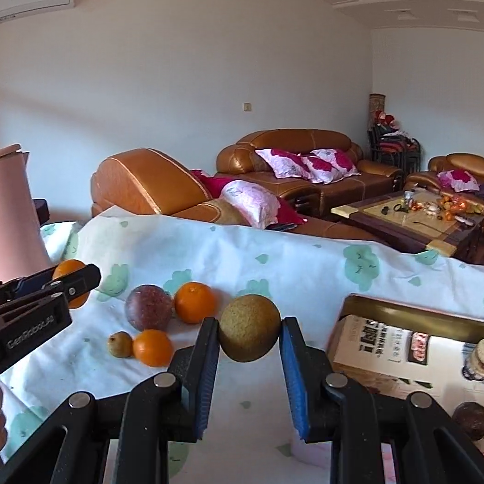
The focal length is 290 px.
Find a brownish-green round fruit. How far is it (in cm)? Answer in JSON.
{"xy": [249, 334], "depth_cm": 11.3}
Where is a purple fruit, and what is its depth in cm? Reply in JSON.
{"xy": [148, 307], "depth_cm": 26.1}
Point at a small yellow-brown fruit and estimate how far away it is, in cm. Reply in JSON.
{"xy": [119, 343], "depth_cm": 23.7}
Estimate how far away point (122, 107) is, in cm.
197.1
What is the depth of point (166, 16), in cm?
182.6
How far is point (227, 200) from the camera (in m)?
1.402
